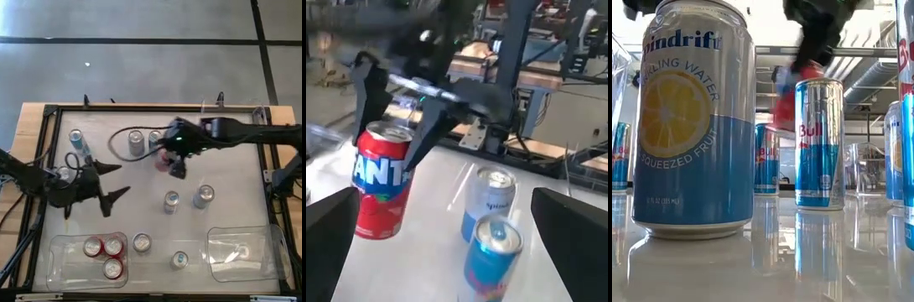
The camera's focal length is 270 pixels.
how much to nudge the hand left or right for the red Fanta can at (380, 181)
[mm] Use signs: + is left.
52
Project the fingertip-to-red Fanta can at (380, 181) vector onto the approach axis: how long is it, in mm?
134
